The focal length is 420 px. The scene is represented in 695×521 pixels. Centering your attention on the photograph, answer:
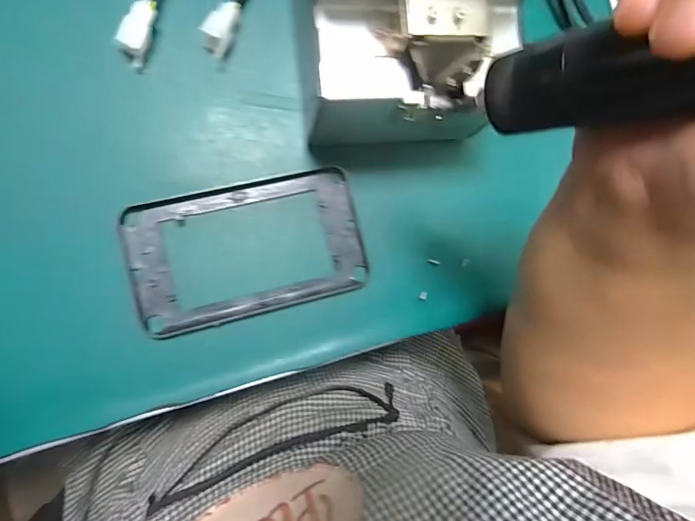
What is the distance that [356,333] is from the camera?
11.68 inches

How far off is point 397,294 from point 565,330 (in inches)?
4.55

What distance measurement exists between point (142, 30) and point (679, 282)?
32.7 centimetres

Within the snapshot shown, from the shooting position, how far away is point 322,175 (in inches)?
11.75

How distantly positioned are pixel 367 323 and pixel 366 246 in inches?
2.23

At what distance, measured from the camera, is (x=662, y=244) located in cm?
15.7

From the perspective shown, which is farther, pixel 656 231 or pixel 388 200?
pixel 388 200

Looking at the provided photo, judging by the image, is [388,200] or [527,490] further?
[388,200]

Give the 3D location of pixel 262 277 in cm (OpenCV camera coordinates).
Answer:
(-6.0, 1.2, 29.2)

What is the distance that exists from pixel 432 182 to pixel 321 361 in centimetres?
15.9

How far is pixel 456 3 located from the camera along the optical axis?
21.7 cm

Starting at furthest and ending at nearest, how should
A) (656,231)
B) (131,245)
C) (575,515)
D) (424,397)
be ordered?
1. (424,397)
2. (131,245)
3. (575,515)
4. (656,231)

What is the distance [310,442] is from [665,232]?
24.3 centimetres

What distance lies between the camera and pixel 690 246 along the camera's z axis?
0.155m

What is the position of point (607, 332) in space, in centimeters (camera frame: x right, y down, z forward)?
(13.0, 3.6, 21.3)

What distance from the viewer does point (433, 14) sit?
0.213 m

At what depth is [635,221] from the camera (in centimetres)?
15.6

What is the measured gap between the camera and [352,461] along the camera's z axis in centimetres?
25.5

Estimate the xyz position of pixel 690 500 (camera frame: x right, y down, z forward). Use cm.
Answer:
(16.1, 11.3, 20.1)

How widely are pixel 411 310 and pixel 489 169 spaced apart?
0.404ft

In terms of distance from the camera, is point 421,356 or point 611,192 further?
point 421,356

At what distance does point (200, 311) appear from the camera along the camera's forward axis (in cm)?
28.3

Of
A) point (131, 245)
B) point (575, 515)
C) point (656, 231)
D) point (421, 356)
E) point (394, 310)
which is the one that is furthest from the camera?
point (421, 356)
